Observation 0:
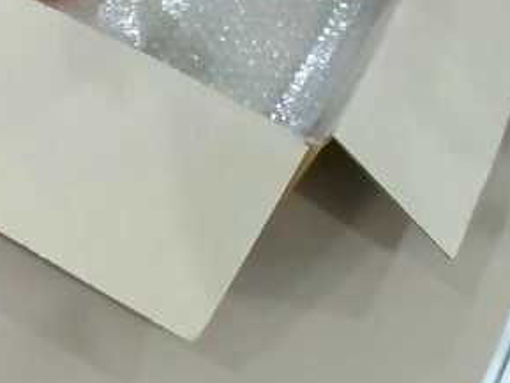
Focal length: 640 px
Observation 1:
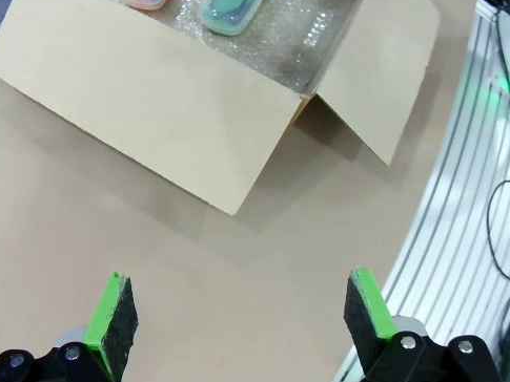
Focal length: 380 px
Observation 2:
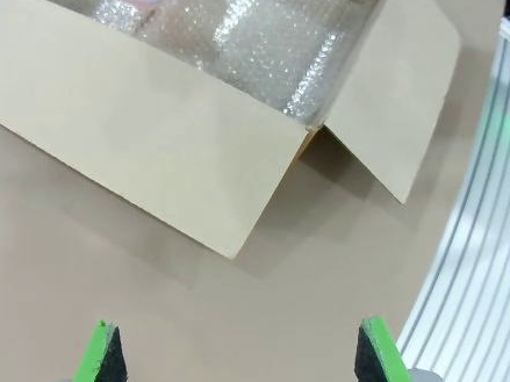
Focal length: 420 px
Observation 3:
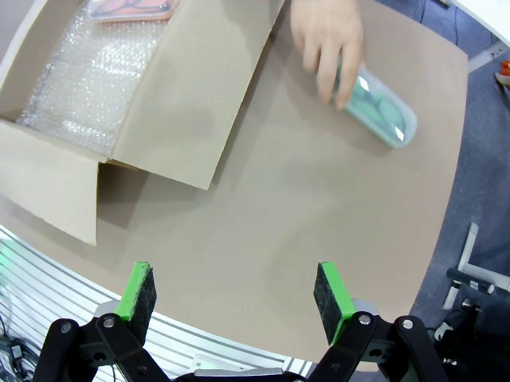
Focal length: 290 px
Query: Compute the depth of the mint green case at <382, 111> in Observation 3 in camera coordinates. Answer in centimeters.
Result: 35.1
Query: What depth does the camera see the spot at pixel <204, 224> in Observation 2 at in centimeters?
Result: 35.2
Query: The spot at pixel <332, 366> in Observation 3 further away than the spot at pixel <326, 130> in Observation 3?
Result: Nope.
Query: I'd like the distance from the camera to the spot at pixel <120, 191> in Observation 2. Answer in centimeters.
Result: 35.3
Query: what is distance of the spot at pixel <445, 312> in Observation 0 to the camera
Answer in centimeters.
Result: 43.8
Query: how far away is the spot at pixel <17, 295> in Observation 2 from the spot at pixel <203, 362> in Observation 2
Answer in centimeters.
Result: 19.7
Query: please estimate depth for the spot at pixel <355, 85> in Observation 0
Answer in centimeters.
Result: 35.4
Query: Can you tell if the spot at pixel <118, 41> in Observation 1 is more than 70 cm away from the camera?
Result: Nope.
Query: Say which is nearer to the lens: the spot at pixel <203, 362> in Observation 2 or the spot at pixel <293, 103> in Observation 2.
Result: spot at pixel <203, 362> in Observation 2
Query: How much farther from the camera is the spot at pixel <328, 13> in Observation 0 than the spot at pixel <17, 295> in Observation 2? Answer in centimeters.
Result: 12.4
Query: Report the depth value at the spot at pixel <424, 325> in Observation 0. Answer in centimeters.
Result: 43.2
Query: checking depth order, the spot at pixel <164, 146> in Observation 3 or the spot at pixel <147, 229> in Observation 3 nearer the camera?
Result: spot at pixel <164, 146> in Observation 3
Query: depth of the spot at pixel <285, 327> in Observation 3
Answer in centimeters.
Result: 38.8
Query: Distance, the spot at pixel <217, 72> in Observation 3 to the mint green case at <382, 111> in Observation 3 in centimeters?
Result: 22.1
